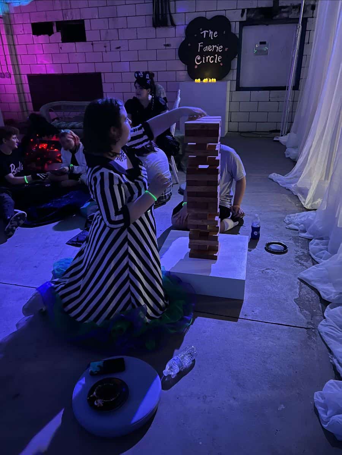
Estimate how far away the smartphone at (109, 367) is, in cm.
150.2
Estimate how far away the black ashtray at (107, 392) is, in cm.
139.2
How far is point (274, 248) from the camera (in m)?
2.684
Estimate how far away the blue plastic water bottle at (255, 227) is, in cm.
281.1
